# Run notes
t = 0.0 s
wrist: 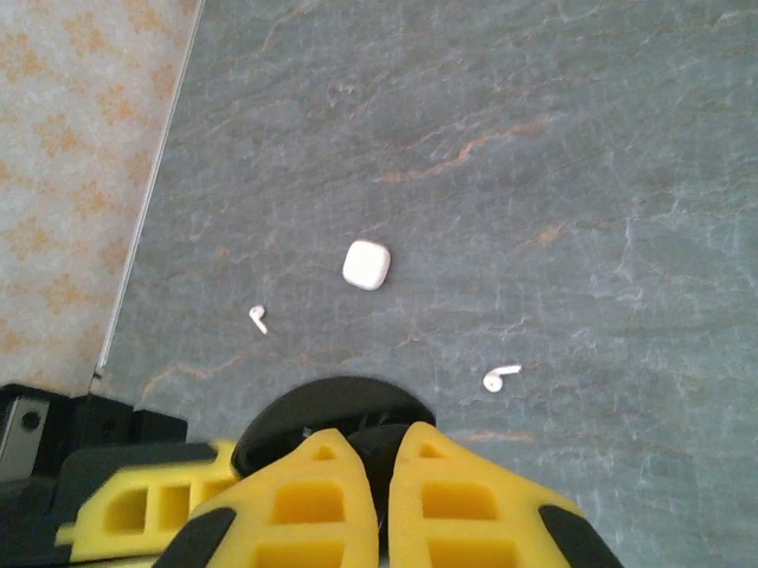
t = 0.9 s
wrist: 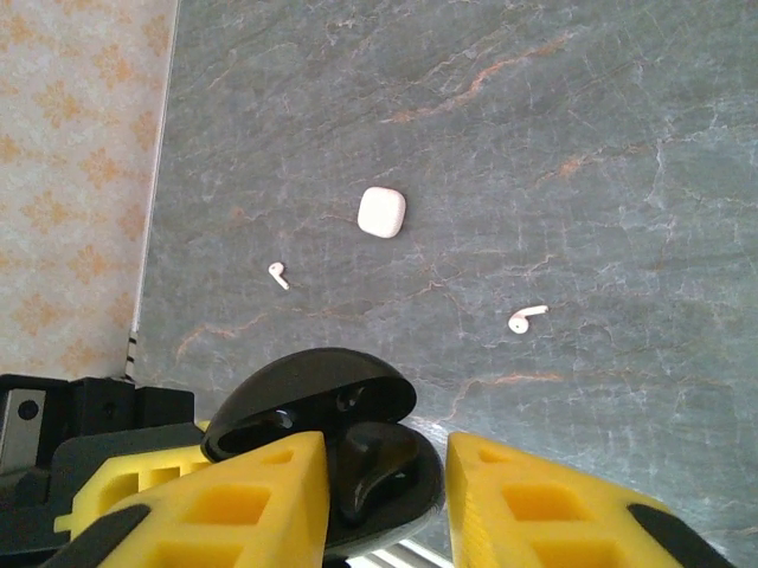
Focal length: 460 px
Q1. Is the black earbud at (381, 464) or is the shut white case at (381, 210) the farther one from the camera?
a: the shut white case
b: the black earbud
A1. a: the shut white case

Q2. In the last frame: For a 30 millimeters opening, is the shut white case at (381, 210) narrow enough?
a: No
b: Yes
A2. a: No

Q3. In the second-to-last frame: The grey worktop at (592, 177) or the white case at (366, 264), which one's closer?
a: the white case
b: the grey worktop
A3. b: the grey worktop

